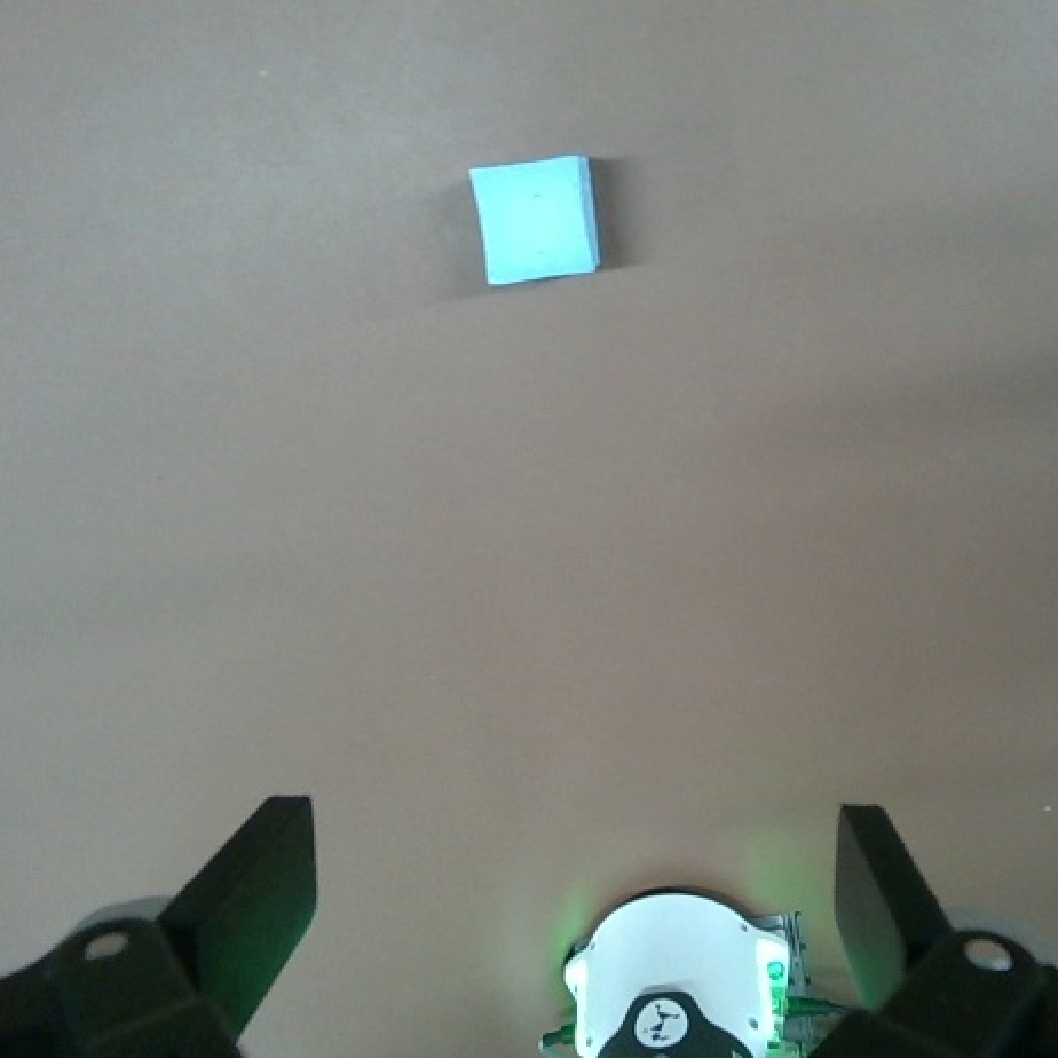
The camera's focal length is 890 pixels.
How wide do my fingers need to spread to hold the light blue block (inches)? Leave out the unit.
2.4
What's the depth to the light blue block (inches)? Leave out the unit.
18.7
